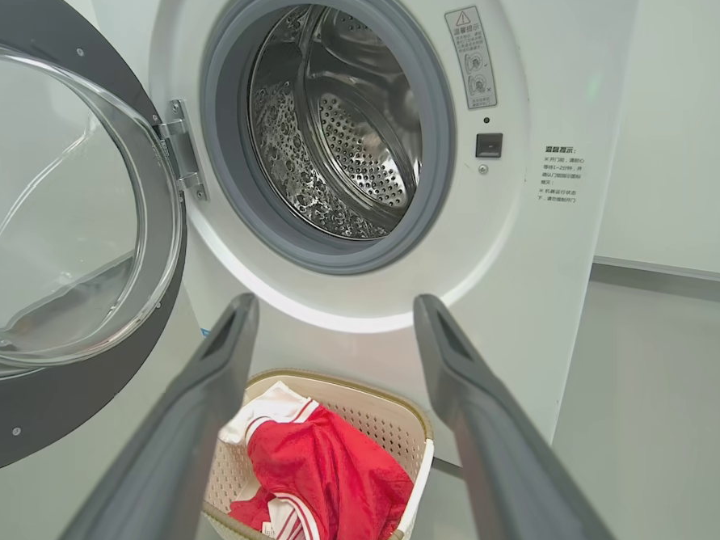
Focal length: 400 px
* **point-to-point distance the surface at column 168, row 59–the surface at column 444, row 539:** 690 mm.
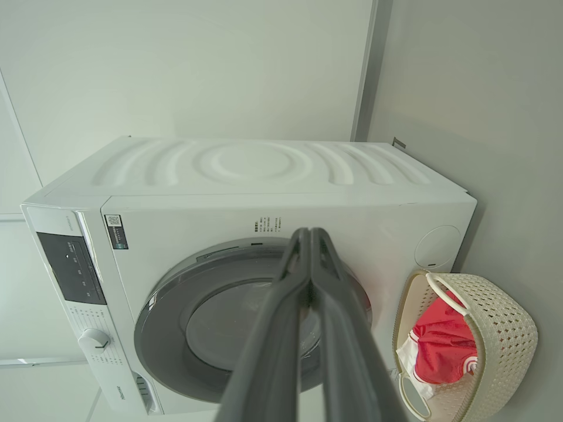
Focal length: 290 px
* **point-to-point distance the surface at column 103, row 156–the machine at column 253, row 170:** 318 mm.
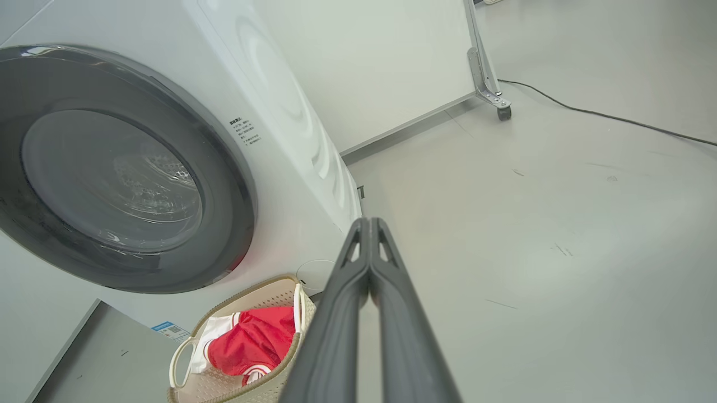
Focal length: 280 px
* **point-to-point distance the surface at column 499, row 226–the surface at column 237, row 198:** 556 mm.
